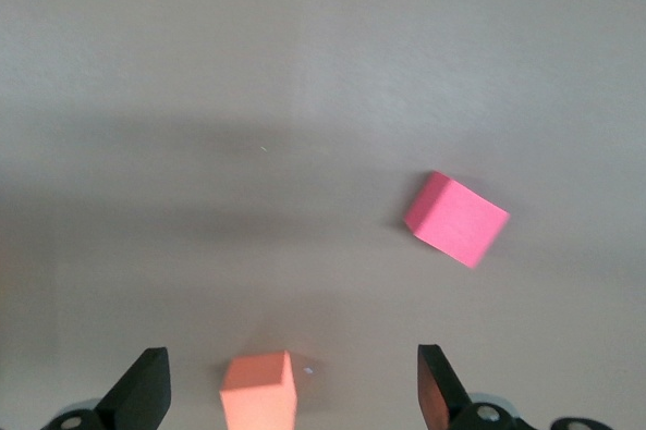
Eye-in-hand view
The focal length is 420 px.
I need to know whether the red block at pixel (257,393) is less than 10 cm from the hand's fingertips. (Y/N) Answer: N
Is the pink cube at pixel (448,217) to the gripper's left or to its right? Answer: Right
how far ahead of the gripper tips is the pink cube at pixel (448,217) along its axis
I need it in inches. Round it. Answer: 8 in
